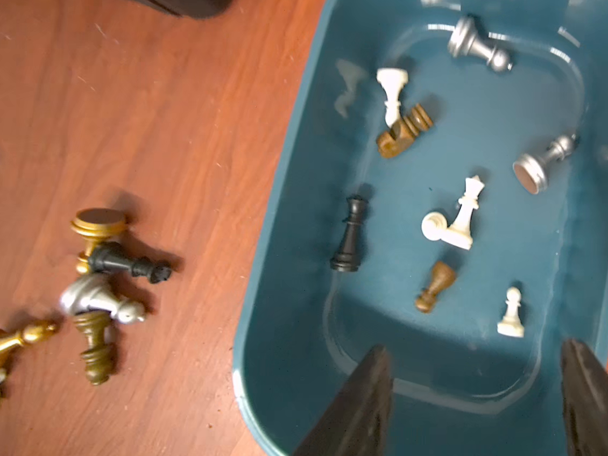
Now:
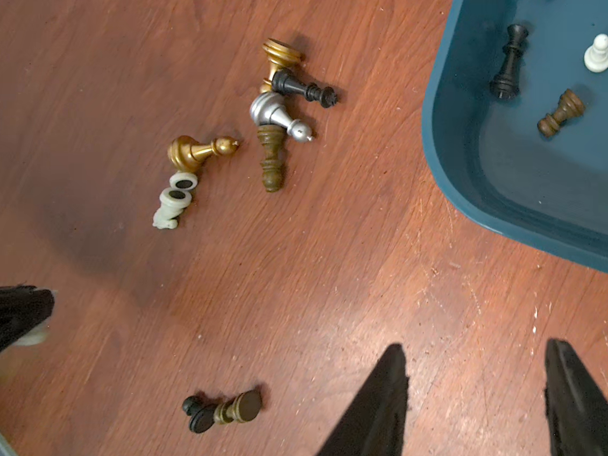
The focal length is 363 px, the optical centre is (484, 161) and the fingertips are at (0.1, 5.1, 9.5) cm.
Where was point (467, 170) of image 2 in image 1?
[308, 362]
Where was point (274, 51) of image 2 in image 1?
[86, 231]
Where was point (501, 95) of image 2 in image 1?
[342, 269]
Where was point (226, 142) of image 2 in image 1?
[38, 329]
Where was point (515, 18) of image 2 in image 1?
[356, 182]
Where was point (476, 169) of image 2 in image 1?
[323, 351]
